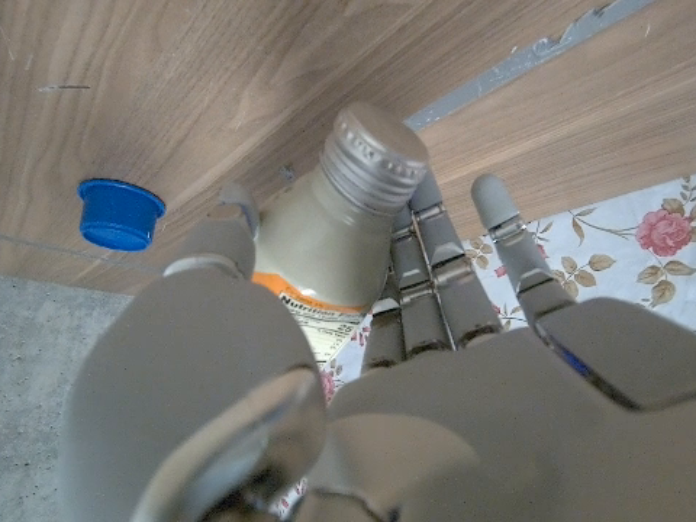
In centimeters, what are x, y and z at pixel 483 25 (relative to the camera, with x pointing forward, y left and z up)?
(19.8, -8.3, 13.2)

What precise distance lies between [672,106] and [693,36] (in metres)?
0.069

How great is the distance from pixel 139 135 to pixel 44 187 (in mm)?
162

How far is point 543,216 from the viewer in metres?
0.431

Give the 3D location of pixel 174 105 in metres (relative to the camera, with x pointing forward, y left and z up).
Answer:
(0.252, 0.132, 0.109)

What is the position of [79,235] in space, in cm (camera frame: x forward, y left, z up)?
(45.7, 37.4, 3.2)

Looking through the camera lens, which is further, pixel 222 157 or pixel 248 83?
pixel 222 157

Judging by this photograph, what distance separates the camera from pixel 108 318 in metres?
0.721

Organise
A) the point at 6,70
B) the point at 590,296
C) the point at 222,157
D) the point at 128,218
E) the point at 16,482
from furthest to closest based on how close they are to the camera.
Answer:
the point at 16,482 > the point at 590,296 > the point at 128,218 > the point at 222,157 > the point at 6,70

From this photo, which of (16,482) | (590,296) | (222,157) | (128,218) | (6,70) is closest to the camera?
(6,70)

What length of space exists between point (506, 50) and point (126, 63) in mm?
251

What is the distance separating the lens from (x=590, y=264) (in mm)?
391

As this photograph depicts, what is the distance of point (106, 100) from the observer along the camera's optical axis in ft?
0.809

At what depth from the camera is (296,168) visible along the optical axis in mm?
327

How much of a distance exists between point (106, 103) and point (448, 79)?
0.837ft

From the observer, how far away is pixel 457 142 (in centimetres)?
29.5

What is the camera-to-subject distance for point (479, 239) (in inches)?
19.41

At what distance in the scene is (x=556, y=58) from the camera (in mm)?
219

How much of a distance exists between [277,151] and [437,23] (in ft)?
0.536

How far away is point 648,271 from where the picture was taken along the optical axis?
0.352 m

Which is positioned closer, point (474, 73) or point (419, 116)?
point (474, 73)

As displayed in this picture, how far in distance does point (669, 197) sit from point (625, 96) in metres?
0.187
